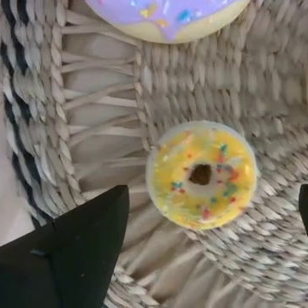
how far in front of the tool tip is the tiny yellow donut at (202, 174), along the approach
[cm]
1.5 centimetres
